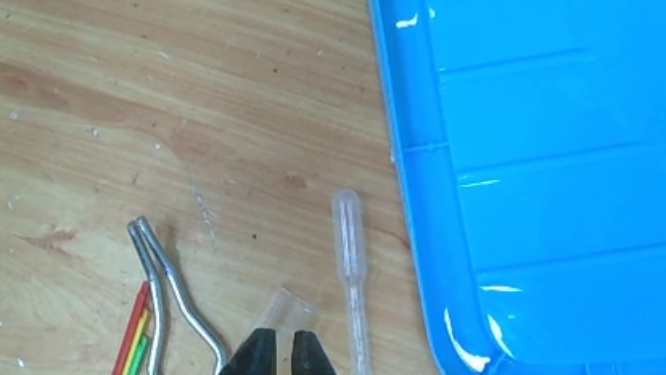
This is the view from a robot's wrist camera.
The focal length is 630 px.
**Would turning the camera right swing it away from or toward the blue lid at (607, 50)?
A: toward
B: away from**
A

**Is a leftward move in the image the correct choice for getting from the blue lid at (607, 50) to the pipette at (349, 232)?
A: yes
B: no**
A

**Suppose the image is a map with north at the bottom. Is the pipette at (349, 232) north of the blue lid at (607, 50)?
A: yes
B: no**
A

